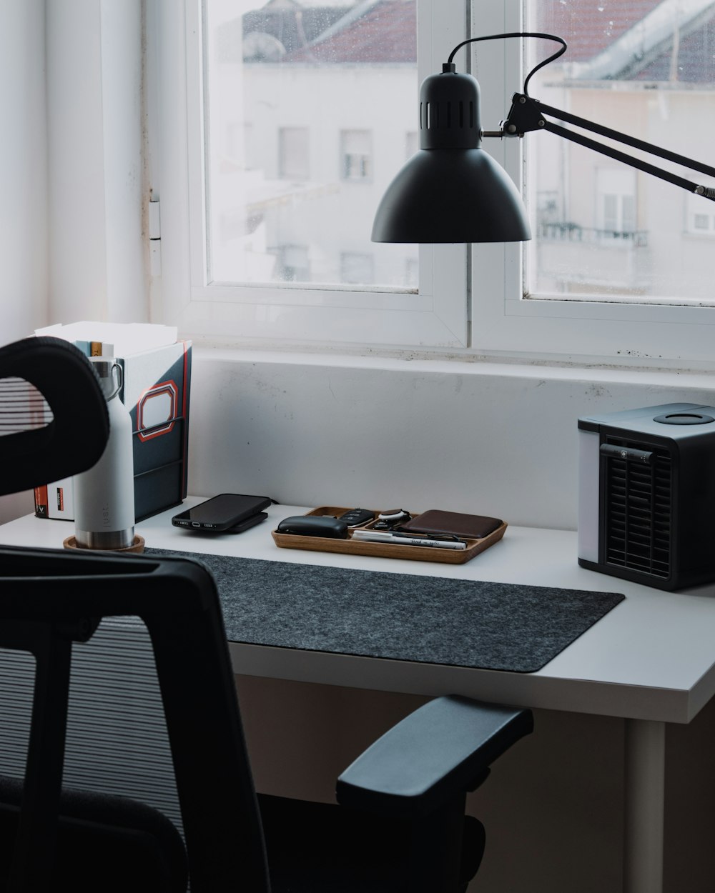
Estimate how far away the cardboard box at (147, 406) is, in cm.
296.8
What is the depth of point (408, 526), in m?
2.78
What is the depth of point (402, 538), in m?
2.77
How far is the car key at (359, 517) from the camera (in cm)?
289.1
